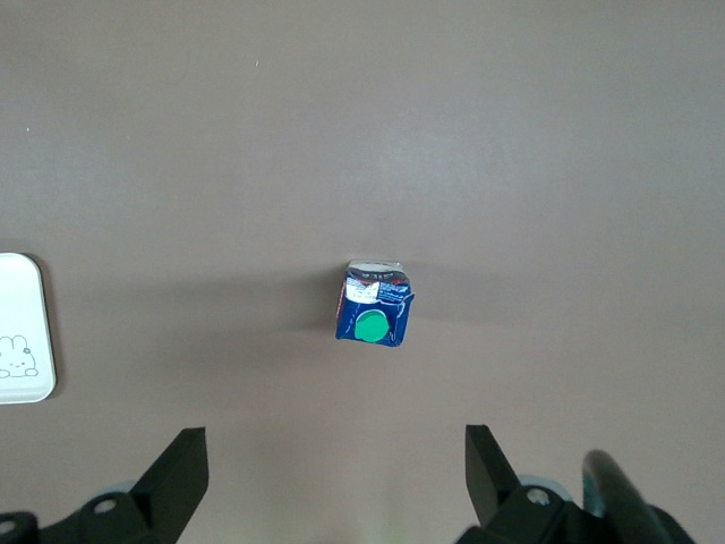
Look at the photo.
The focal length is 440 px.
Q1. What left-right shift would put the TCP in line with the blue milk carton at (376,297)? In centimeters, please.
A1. right by 2.5

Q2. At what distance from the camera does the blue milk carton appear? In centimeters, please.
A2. 43.2

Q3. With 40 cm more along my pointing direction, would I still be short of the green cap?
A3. nope

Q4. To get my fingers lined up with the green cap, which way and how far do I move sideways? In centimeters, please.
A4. right by 1.9

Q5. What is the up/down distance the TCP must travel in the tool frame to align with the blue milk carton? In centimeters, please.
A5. up by 0.5

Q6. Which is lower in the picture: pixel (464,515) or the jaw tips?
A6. pixel (464,515)

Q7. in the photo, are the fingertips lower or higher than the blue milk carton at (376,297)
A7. lower

